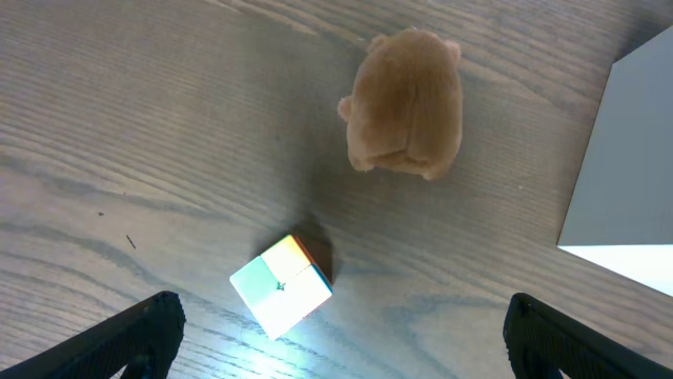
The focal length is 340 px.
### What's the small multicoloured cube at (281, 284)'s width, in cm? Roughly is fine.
Around 5 centimetres.

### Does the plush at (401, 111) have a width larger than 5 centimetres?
Yes.

